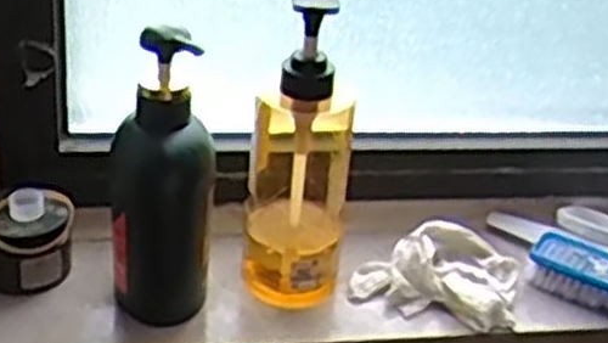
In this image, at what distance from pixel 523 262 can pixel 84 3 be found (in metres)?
0.37

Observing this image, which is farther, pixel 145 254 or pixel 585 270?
pixel 585 270

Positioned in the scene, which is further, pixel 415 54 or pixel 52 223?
pixel 415 54

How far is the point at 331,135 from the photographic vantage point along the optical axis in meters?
0.66

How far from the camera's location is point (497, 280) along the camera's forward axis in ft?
2.39

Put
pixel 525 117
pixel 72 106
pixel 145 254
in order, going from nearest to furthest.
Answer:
pixel 145 254
pixel 72 106
pixel 525 117

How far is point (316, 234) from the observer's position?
2.277 ft

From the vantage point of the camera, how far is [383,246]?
772 millimetres

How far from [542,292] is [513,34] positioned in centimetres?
19.5

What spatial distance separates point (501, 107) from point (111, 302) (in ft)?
1.13

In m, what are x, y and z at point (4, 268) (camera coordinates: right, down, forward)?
(-0.204, 0.066, 0.666)

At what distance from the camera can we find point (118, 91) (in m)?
0.71

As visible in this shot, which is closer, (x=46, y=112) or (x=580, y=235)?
(x=46, y=112)

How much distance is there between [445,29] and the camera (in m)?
0.72

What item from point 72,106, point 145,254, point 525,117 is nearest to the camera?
point 145,254

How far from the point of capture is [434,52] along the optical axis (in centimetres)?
73.6

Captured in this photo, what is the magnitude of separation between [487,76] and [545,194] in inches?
4.64

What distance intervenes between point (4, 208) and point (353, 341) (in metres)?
0.25

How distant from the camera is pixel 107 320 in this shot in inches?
26.64

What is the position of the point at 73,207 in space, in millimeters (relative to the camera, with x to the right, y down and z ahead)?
(-162, 25, 688)

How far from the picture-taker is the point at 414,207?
780 millimetres

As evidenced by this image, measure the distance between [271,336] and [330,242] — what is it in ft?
0.25

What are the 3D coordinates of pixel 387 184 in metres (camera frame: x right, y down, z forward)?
(0.066, 0.010, 0.769)
